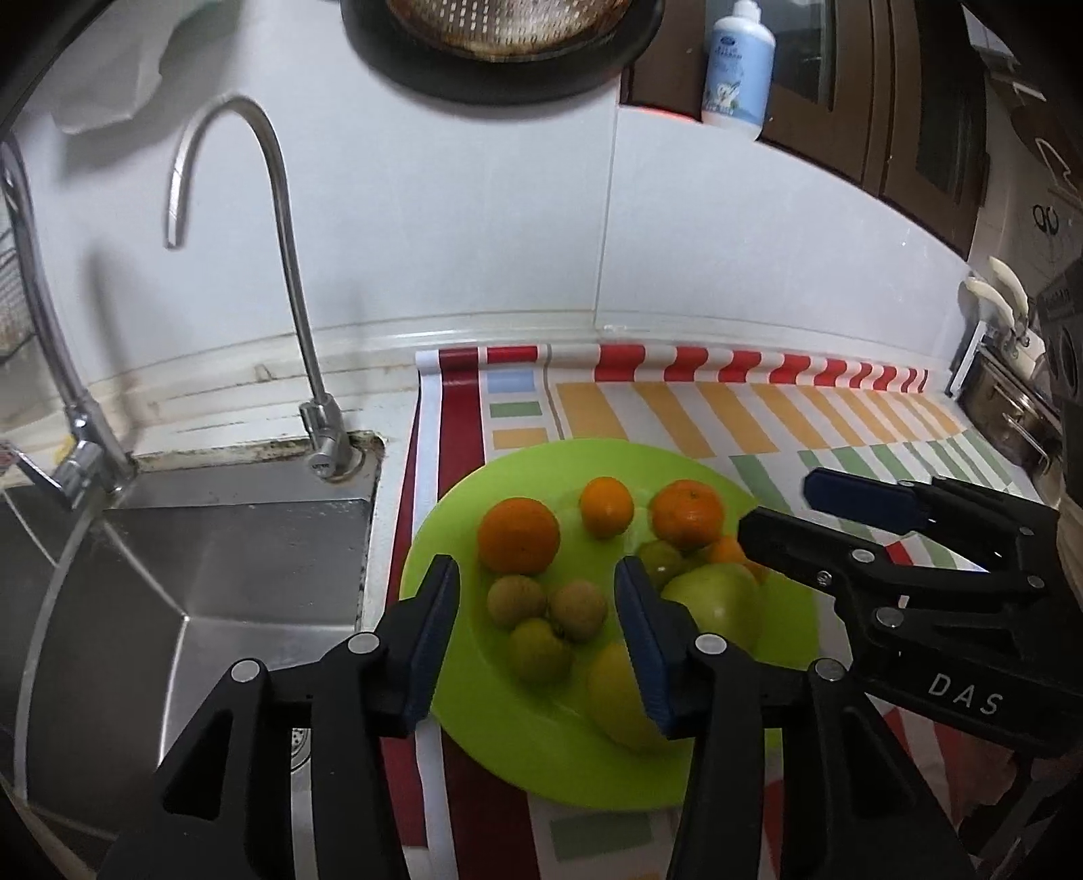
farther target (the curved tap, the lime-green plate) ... curved tap
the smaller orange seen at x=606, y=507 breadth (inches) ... 1.2
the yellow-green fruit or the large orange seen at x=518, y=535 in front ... yellow-green fruit
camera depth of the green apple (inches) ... 6.2
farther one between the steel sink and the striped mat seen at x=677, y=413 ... striped mat
